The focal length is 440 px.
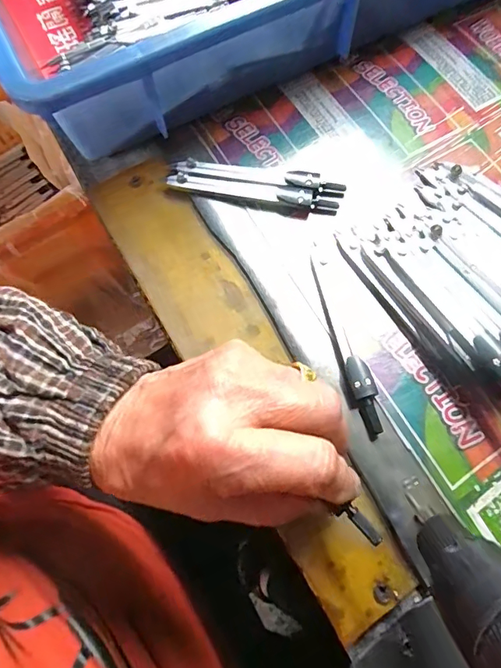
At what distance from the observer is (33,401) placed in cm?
20.6

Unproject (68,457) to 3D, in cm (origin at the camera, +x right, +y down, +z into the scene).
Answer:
(-7.6, 5.0, 20.1)

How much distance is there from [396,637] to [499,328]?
0.152 meters

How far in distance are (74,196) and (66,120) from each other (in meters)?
0.202

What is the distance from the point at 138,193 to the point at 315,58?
6.57 inches

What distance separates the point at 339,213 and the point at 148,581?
26.3 centimetres

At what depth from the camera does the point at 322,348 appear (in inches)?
9.86

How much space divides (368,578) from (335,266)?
6.43 inches

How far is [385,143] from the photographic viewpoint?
0.960 ft

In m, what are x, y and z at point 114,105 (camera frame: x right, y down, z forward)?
(-0.079, -0.135, 0.246)

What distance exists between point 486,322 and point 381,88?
7.76 inches

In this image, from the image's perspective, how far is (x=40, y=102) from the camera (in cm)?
22.0

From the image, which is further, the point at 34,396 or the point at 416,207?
the point at 416,207

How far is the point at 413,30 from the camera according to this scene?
32.1 centimetres

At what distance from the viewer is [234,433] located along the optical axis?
167 mm

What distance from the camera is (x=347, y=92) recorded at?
310 millimetres

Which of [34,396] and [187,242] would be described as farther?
[187,242]

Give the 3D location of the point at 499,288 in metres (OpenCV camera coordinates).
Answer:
(0.139, -0.027, 0.238)

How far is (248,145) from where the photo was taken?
297 mm

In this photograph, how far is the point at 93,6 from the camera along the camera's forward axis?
12.11 inches

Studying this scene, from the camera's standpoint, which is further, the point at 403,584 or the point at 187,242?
the point at 187,242

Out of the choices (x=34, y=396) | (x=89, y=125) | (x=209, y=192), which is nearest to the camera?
(x=34, y=396)

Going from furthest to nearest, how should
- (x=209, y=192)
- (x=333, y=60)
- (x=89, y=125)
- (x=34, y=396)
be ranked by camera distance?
(x=333, y=60) → (x=209, y=192) → (x=89, y=125) → (x=34, y=396)
